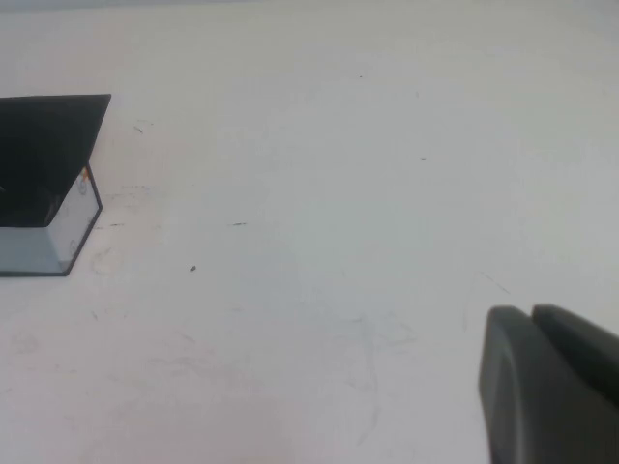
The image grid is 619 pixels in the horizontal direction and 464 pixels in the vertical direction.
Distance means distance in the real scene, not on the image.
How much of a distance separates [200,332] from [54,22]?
1.906 feet

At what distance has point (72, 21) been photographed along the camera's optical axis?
0.725m

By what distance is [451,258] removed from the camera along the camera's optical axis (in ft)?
1.123

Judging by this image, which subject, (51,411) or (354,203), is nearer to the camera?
(51,411)

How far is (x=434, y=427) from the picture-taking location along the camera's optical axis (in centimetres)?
25.6

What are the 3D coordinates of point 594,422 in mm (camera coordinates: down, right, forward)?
(22, 36, 74)

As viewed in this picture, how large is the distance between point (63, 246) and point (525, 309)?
0.266m

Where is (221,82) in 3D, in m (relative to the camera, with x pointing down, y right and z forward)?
(-0.154, -0.082, 0.559)

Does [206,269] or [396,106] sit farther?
[396,106]

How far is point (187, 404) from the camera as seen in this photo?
0.275 m

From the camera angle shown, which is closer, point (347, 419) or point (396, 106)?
point (347, 419)

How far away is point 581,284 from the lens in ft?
1.044

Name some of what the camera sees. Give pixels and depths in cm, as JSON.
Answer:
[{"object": "case", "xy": [48, 184], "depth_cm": 35.0}]

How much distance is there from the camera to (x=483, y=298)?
0.315 m

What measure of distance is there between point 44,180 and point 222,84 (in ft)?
0.804

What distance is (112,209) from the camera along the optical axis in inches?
16.01

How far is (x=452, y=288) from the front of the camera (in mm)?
323

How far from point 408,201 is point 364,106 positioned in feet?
0.478
